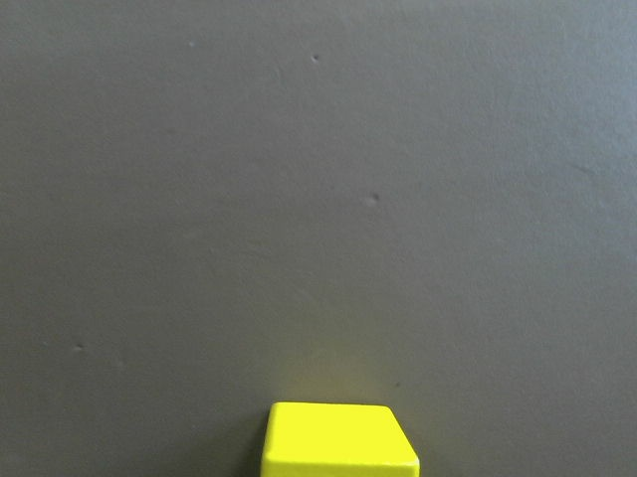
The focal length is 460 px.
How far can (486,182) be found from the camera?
0.199m

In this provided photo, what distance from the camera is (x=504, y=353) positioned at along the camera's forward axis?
199 millimetres

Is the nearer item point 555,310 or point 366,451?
point 366,451

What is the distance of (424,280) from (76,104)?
163mm

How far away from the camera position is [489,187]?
0.199 metres

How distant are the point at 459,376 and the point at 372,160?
99 mm

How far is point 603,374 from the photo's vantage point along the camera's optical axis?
0.201 metres

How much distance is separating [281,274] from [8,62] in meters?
0.143

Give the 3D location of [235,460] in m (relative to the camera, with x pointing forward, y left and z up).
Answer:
(0.192, 0.035, -0.091)

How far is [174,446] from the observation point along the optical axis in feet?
0.627

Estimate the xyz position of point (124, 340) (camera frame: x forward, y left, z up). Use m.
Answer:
(0.191, 0.080, -0.041)

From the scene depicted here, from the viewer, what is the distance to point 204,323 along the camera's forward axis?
192mm

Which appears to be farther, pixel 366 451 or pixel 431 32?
pixel 431 32

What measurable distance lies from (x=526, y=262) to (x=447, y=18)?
111 mm

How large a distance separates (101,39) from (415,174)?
143 mm

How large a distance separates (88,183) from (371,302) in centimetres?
12.8

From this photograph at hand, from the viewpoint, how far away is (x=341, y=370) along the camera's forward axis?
0.640 feet

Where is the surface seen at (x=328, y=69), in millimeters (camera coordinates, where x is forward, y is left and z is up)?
(197, -4, 73)

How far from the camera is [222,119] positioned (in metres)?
0.194

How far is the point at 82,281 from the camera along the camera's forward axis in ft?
0.624
